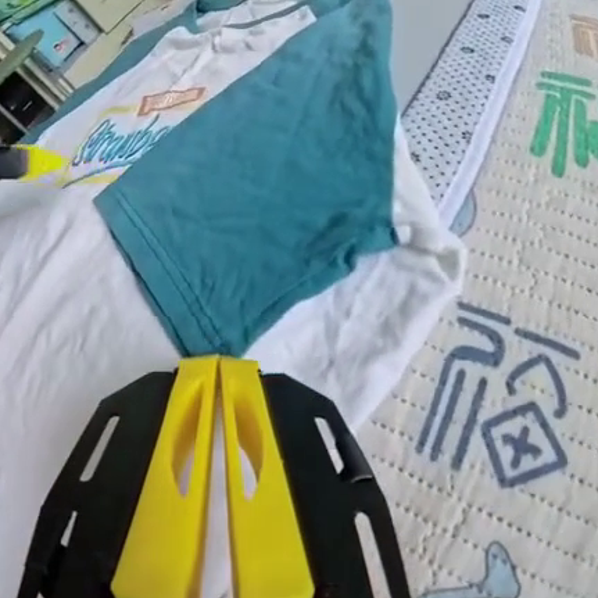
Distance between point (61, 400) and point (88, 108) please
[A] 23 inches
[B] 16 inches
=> B
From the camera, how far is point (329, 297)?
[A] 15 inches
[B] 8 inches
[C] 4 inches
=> B
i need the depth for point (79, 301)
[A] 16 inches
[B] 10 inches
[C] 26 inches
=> B
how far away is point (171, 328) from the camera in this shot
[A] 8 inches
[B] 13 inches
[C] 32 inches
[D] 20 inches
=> A
